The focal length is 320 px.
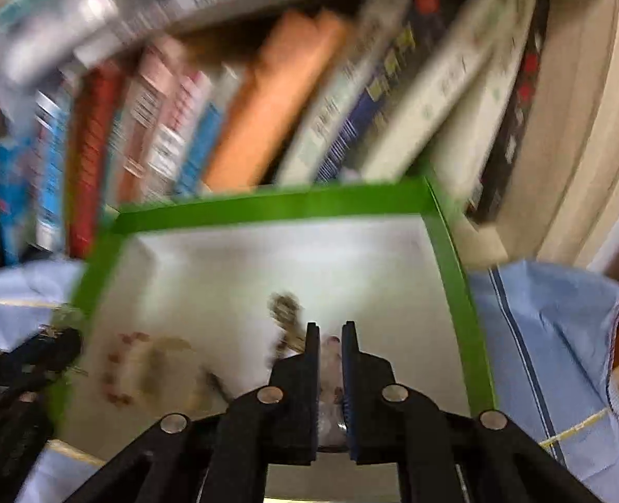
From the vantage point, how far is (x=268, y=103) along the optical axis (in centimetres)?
20.0

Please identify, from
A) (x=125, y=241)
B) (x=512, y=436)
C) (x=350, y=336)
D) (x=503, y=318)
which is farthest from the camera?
(x=125, y=241)

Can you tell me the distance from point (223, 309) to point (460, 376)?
0.189 m

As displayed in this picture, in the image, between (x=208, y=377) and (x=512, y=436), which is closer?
(x=512, y=436)

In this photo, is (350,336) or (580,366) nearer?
(350,336)

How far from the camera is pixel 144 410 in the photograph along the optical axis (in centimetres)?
19.5

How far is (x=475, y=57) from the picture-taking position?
14.0 cm

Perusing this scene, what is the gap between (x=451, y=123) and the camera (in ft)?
0.673

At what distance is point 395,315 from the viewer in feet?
0.770

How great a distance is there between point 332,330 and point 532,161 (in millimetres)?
209

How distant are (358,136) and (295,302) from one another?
13.5 centimetres

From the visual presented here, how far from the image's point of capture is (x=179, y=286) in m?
0.280

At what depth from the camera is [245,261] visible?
0.284m

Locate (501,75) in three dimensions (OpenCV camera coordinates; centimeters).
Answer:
(12.5, -11.8, 16.0)

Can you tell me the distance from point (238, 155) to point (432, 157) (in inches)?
5.95

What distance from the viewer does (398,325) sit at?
0.228 meters

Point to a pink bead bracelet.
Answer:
(113, 372)

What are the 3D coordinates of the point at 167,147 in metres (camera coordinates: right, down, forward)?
(-0.106, -0.076, 0.213)
